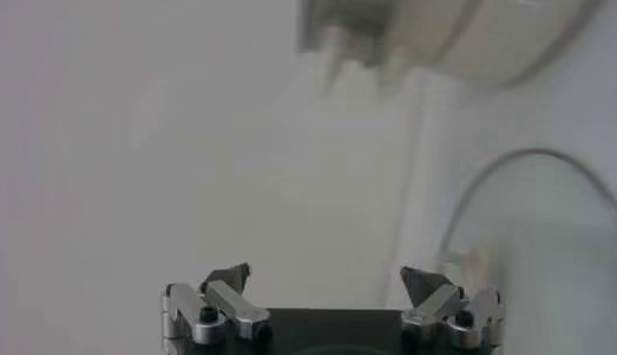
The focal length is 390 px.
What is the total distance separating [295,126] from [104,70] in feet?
1.150

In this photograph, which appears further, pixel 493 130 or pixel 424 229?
pixel 424 229

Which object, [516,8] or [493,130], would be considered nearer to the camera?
[516,8]

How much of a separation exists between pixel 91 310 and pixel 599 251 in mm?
715

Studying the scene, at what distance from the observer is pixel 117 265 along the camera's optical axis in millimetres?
660

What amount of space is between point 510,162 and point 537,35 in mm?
115

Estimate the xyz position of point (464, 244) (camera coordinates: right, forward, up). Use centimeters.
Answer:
(16.9, 41.9, -7.3)

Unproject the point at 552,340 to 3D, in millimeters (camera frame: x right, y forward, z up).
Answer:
(178, 279, -119)

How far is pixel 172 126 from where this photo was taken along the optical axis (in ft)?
2.206

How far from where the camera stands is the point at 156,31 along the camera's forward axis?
0.684 metres

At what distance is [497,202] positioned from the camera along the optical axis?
374 millimetres

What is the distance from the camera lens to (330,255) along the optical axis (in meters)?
0.652

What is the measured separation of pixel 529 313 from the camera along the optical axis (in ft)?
1.010

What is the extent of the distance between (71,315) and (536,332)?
693 mm

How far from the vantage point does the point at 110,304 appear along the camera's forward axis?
656 millimetres

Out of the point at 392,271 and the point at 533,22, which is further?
the point at 392,271

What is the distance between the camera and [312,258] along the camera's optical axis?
0.652 m

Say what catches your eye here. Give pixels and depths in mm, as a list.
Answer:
- cover (546, 265): 297 mm
